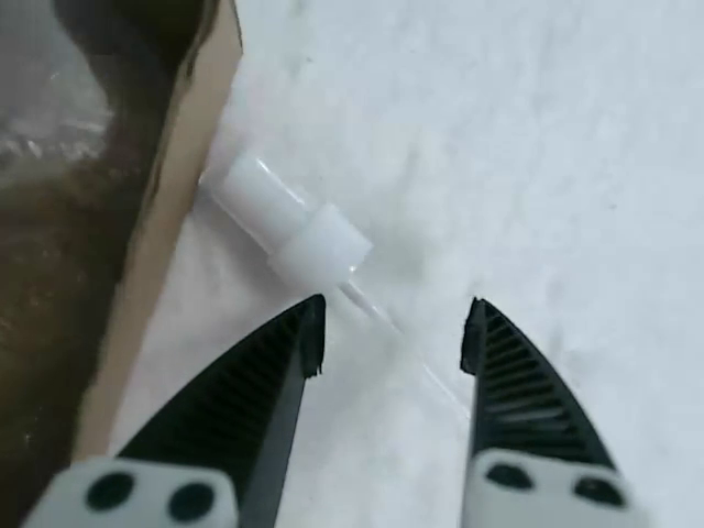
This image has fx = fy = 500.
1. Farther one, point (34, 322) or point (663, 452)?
point (663, 452)
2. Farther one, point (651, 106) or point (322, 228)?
point (651, 106)
